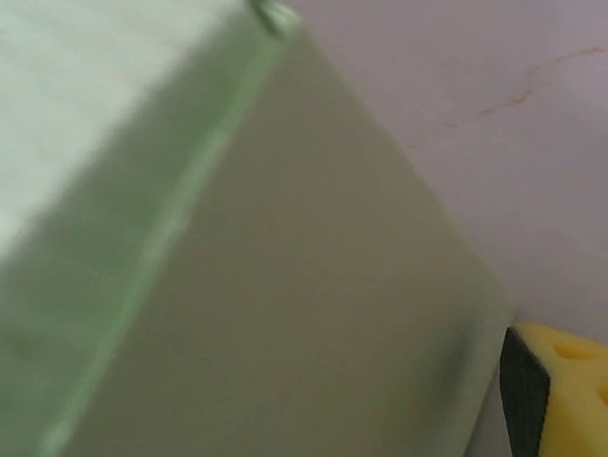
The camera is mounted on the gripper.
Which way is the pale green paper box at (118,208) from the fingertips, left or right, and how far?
0.022 m to the left

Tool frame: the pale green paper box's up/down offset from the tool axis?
0.050 m up

